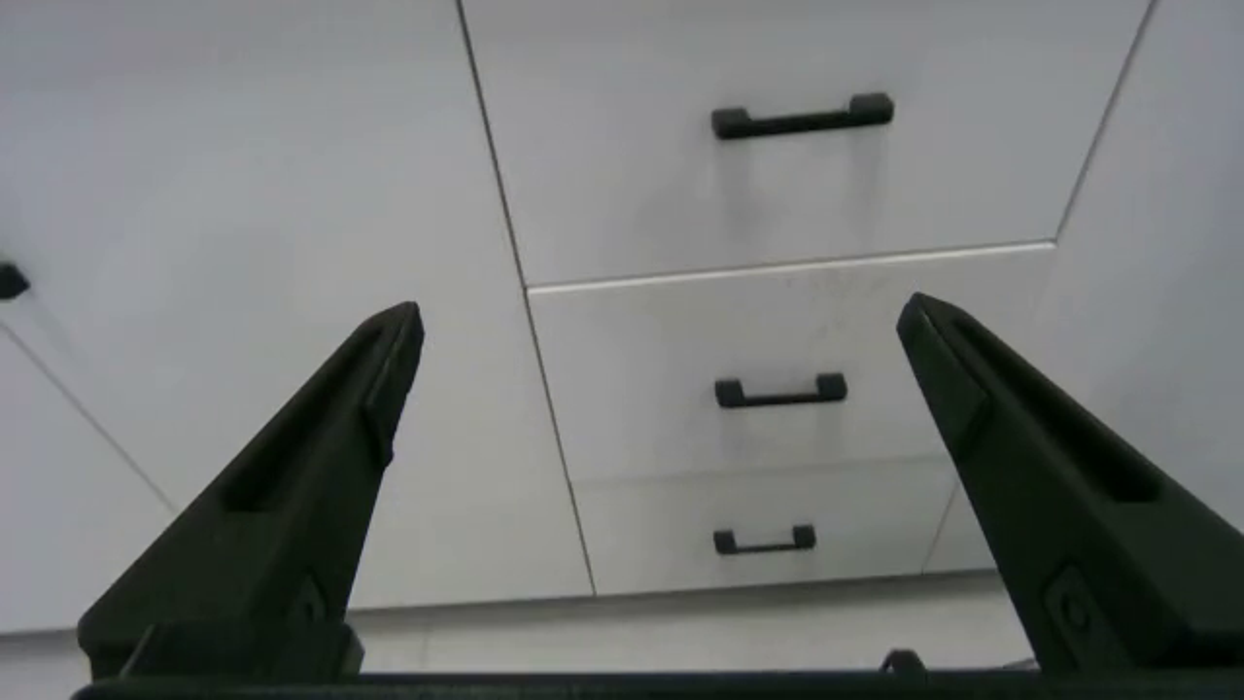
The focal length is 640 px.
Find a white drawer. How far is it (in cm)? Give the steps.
Position in the image: (642, 197)
Edges: (496, 142), (1089, 142)
Size in the image = 1089 - 496 = 593 px
Physical size ≈ 36.4 cm
Depth = focal length * physical size / size in the image = 640 * 36.4 / 593 = 39.3 cm
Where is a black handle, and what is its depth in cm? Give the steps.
Position in the image: (869, 107)
Edges: (712, 126), (893, 107)
Size in the image = sqrt((893 - 712)^2 + (126 - 107)^2) = 182 px
Physical size ≈ 10.5 cm
Depth = focal length * physical size / size in the image = 640 * 10.5 / 182 = 36.9 cm
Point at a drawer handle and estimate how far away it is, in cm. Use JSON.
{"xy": [801, 543], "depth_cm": 65.2}
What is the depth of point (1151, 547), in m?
0.07
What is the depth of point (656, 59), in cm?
35.0
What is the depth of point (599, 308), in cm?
46.3
